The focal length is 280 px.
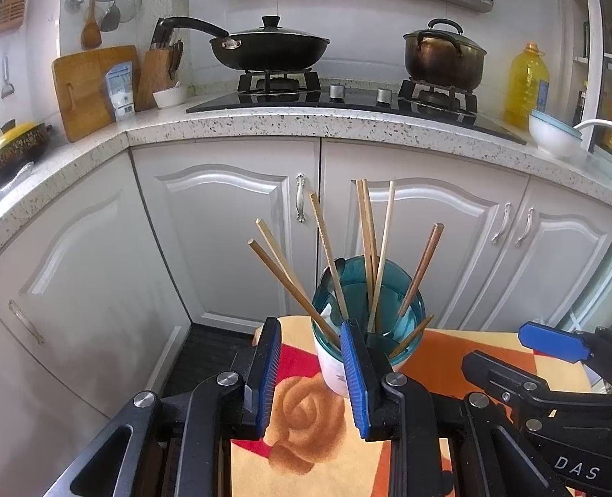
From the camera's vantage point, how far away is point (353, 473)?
0.233m

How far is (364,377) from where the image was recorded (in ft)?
0.265

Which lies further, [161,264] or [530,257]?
[161,264]

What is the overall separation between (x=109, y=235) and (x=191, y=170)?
240 millimetres

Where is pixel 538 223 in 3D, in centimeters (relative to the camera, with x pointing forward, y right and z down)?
(47.8, 54.2, -6.6)

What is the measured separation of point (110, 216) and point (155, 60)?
1.880ft

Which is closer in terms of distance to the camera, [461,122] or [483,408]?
[483,408]

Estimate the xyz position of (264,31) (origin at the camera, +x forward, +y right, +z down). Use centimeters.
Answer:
(47.9, -9.4, -49.0)

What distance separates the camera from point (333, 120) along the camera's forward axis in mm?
430

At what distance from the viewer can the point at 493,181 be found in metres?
0.454

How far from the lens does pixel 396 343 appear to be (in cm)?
28.2

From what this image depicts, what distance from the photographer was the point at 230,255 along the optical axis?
68.9 cm

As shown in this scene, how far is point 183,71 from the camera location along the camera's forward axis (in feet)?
2.702

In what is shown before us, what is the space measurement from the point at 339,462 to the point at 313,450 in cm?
3.4

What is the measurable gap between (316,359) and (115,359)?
0.531 m

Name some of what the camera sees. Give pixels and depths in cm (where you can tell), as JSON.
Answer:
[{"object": "oil bottle", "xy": [527, 85]}, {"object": "teal insert", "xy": [369, 328], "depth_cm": 31.3}, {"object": "pot", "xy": [444, 58], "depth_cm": 48.6}, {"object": "pan", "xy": [268, 49], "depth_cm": 51.7}]

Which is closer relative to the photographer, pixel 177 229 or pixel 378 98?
pixel 378 98

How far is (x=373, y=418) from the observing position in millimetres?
66
